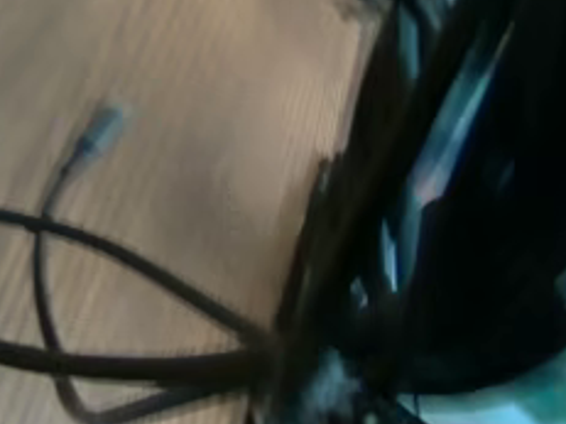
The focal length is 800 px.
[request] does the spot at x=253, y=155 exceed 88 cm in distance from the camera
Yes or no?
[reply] no
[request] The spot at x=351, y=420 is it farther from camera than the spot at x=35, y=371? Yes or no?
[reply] no
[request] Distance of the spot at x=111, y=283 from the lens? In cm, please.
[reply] 44.2
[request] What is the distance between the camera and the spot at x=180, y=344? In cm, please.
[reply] 47.1
